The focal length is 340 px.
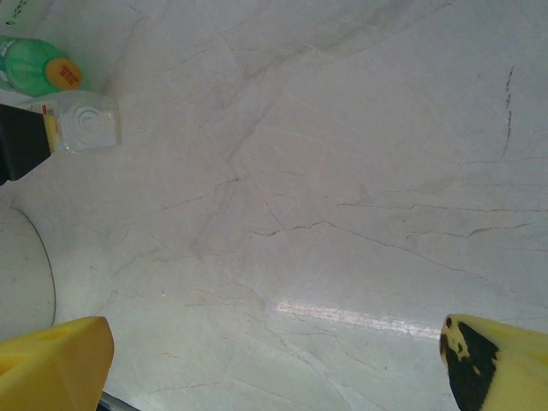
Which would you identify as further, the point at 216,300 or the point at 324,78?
the point at 216,300

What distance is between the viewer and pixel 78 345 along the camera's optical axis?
7.9 centimetres

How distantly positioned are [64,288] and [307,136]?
1.411 ft

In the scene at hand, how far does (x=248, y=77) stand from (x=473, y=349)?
233mm

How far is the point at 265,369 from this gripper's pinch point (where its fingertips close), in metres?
0.224

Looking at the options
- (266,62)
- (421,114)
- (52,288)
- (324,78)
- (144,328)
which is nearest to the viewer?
(421,114)

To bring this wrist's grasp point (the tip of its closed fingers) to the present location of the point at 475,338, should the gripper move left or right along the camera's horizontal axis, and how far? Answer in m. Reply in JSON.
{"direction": "right", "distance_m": 0.047}

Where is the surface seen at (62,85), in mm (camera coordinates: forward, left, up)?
(342, 214, 125)

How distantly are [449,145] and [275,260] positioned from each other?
148 mm

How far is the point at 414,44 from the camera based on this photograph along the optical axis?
194 mm

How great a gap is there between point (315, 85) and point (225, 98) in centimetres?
8.0

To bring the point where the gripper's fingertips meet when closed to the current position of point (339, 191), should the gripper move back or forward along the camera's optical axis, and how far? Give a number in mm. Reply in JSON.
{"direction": "forward", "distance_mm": 139}

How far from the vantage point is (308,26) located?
227 mm

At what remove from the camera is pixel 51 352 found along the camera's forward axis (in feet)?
0.230

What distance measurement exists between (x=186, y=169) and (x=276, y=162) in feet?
0.323

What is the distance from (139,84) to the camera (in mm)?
329

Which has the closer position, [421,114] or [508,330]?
[508,330]

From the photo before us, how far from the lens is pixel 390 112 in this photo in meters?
0.207

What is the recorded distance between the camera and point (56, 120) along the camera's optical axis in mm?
284

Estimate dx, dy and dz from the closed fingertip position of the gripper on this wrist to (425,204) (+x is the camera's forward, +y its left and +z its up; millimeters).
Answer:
(110, -93, 37)

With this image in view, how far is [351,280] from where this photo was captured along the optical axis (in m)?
0.236

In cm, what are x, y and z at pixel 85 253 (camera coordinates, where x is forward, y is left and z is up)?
(42.9, 23.7, -6.1)

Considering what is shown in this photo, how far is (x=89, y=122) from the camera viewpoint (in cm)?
32.8

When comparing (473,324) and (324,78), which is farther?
(324,78)

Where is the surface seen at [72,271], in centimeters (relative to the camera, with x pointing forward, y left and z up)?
(45.4, 26.9, -8.8)

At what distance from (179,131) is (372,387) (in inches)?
10.28

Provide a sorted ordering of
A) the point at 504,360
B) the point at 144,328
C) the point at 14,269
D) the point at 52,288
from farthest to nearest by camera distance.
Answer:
the point at 52,288
the point at 14,269
the point at 144,328
the point at 504,360
